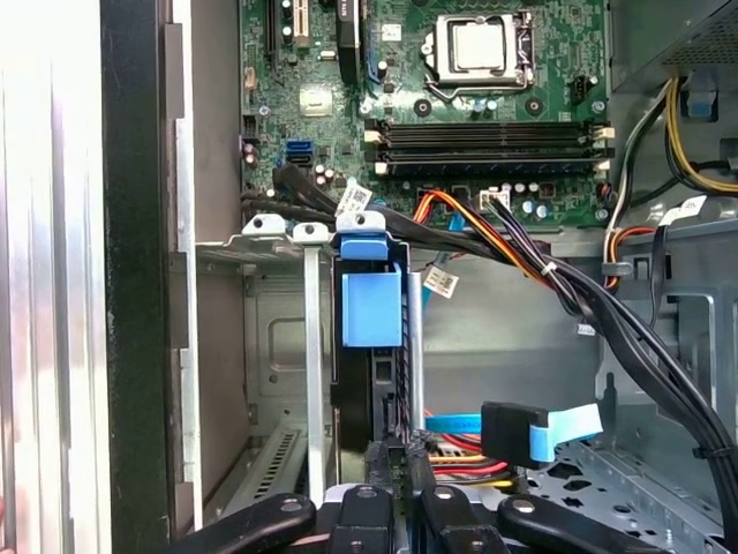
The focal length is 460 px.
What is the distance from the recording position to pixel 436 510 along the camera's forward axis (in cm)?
10.1

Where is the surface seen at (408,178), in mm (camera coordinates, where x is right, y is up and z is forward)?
(26, 69, 301)

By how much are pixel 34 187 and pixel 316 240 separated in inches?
10.73

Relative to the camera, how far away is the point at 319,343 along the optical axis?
0.544 feet

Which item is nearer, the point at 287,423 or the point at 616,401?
the point at 616,401

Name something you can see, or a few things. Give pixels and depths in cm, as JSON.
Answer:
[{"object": "disk", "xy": [371, 347], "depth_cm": 16.6}]

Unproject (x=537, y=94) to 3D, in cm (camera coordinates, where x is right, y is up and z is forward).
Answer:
(11.4, 12.7, 30.6)

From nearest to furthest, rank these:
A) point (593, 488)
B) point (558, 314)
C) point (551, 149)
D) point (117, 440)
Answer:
1. point (117, 440)
2. point (593, 488)
3. point (551, 149)
4. point (558, 314)

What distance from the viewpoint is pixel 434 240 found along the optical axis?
0.795ft

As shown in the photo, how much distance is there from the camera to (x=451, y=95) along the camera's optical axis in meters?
0.304

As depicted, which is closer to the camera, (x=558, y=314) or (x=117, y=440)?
(x=117, y=440)

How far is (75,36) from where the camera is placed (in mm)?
318

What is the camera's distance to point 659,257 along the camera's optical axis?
242 mm

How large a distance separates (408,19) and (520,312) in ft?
0.705

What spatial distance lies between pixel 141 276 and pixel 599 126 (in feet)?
0.946

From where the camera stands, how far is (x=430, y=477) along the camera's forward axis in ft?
0.414

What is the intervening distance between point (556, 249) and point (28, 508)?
1.345 ft

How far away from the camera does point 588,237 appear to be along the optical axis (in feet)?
1.031
